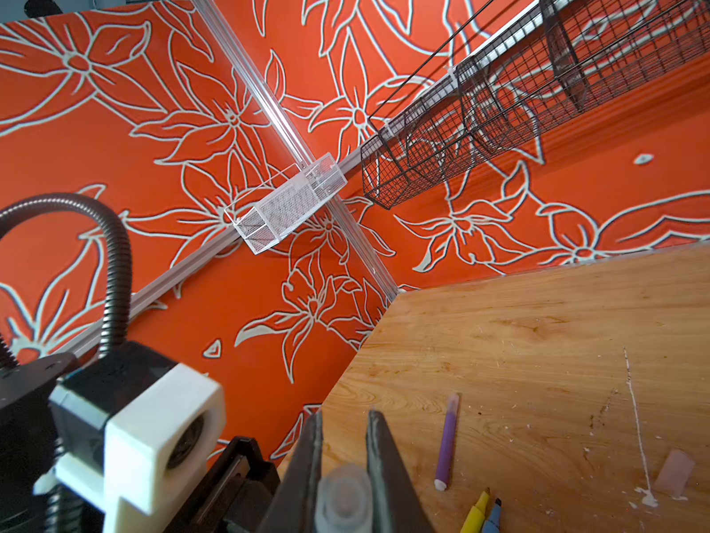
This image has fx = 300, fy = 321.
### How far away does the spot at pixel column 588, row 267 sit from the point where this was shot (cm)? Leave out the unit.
54.6

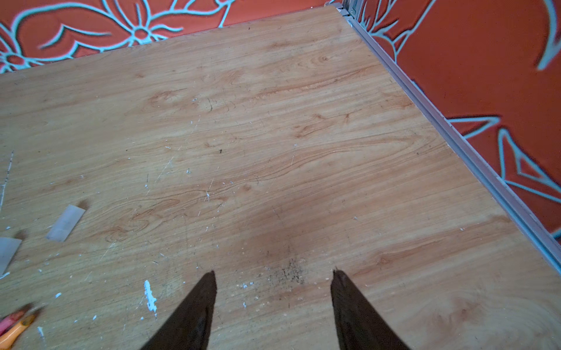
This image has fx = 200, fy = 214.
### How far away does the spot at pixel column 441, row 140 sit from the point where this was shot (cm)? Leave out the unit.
25.6

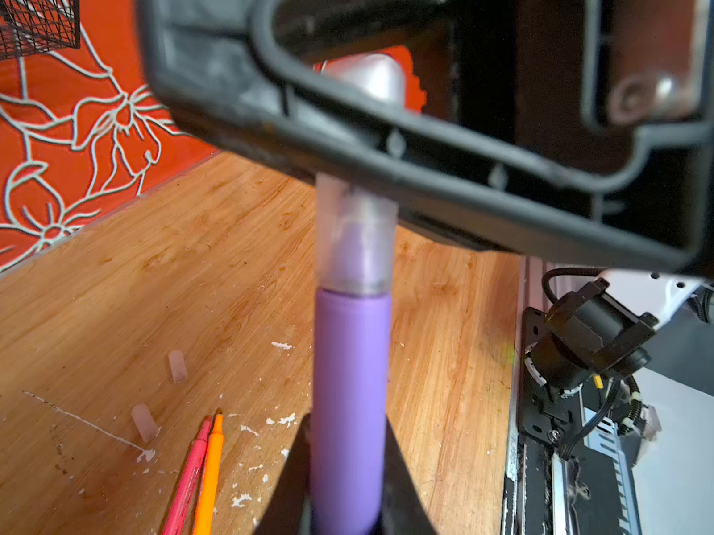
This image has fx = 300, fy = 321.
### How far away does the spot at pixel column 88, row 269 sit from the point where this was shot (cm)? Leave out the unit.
44.0

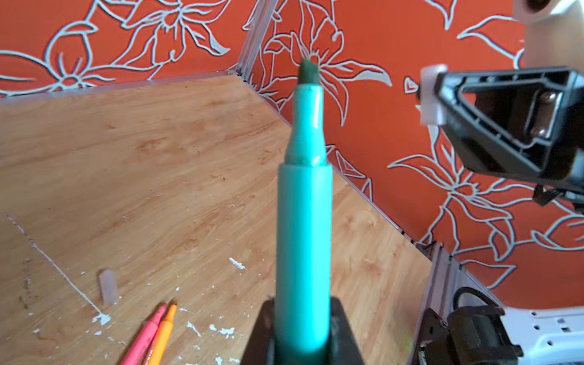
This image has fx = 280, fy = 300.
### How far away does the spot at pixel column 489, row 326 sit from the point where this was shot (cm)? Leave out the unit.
40.3

